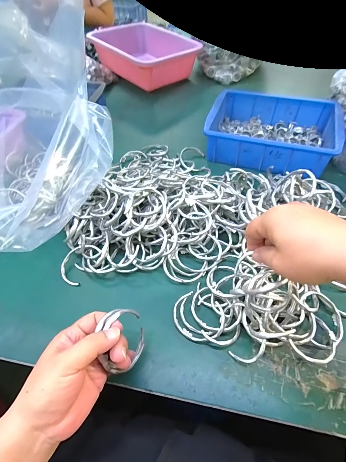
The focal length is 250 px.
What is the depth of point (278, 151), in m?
0.482
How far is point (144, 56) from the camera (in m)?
0.713
